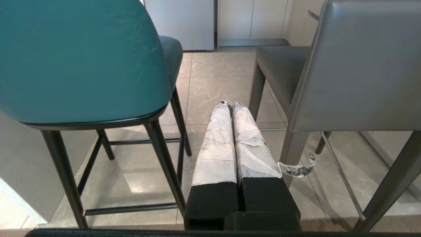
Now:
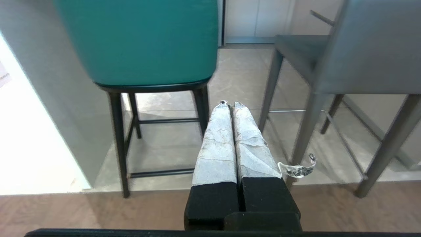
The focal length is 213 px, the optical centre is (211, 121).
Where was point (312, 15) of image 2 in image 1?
[310, 16]
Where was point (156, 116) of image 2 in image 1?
[133, 132]
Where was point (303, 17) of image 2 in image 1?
[301, 18]
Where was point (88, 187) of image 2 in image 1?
[44, 221]
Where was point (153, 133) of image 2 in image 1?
[127, 153]
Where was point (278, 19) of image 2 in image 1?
[275, 20]
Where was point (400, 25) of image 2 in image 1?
[404, 48]
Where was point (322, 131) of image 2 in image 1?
[317, 151]
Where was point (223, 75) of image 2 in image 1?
[213, 83]
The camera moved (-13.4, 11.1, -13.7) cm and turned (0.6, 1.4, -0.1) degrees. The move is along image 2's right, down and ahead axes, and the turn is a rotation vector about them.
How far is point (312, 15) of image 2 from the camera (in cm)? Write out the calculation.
Match in image 1: (310, 16)
Lens distortion: small
Corrected for the turn = (310, 16) rotated by (-0.6, -1.4, 0.1) degrees = (303, 20)
Shift in x = 303 - 312 = -9 px, too small to triangulate
Estimated depth: about 184.8 cm
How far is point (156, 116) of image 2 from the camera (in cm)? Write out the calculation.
Match in image 1: (133, 132)
Lens distortion: small
Corrected for the turn = (133, 132) rotated by (-0.6, -1.4, 0.1) degrees = (127, 134)
Shift in x = 127 - 156 = -29 px
Pixels from centre = 127 - 211 = -84 px
Depth = (focal length * move right - pixels from centre * move ahead) / shift = (213 * (-13.4) - (-84) * (-13.7)) / (-29) = (-2854.2 - 1150.8) / (-29) = -4005 / (-29) = 138.1 cm
